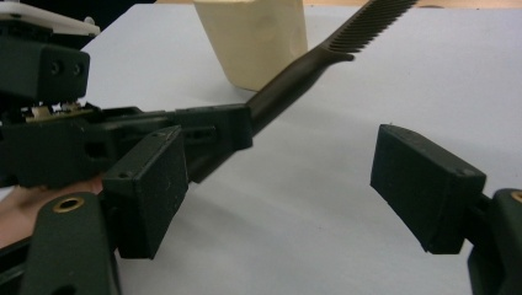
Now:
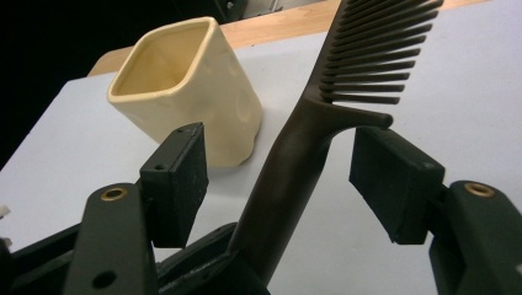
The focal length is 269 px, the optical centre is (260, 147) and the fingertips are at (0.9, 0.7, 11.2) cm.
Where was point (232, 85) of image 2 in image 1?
[292, 19]
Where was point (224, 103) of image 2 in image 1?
[283, 29]
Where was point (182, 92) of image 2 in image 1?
[257, 2]
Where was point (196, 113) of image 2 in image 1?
[259, 29]
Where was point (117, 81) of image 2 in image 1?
out of view
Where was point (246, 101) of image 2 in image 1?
[299, 38]
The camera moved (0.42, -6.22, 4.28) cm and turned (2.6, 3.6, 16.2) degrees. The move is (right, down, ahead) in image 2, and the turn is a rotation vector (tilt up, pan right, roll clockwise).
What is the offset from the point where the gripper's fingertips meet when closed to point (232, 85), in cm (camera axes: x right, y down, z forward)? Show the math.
In image 1: (292, 19)
Lens distortion: small
With the camera's turn undone = (292, 19) rotated by (-2.6, -3.6, -16.2) degrees = (240, 32)
Parallax in y = 32 - 85 = -53 px
Pixels from centre = 32 - 147 = -115 px
Depth = (focal length · move down - pixels from centre · move ahead) / parallax = (269 · (-6.22) - (-115) · 4.28) / (-53) = (-1673.18 - (-492.2)) / (-53) = -1180.98 / (-53) = 22.3 cm
Right of the camera = (x - centre x) · depth / focal length = (232 - 260) · 22.3 / 269 = -2.3 cm
Down from the camera = (y - centre y) · depth / focal length = (85 - 147) · 22.3 / 269 = -5.1 cm
From the fingertips = (right, down, depth) - fingertips = (-2.3, -5.1, 22.3) - (0.9, 0.7, 11.2) = (-3.2, -5.8, 11.1) cm
Between the fingers? no
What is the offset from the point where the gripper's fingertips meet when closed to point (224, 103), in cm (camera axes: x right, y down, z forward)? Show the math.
In image 1: (283, 29)
Lens distortion: small
With the camera's turn undone = (283, 29) rotated by (-2.6, -3.6, -16.2) degrees = (235, 44)
Parallax in y = 44 - 103 = -59 px
Pixels from centre = 44 - 147 = -103 px
Depth = (focal length · move down - pixels from centre · move ahead) / parallax = (269 · (-6.22) - (-103) · 4.28) / (-59) = (-1673.18 - (-440.84)) / (-59) = -1232.34 / (-59) = 20.9 cm
Right of the camera = (x - centre x) · depth / focal length = (224 - 260) · 20.9 / 269 = -2.8 cm
Down from the camera = (y - centre y) · depth / focal length = (103 - 147) · 20.9 / 269 = -3.4 cm
From the fingertips = (right, down, depth) - fingertips = (-2.8, -3.4, 20.9) - (0.9, 0.7, 11.2) = (-3.7, -4.1, 9.7) cm
Between the fingers? no
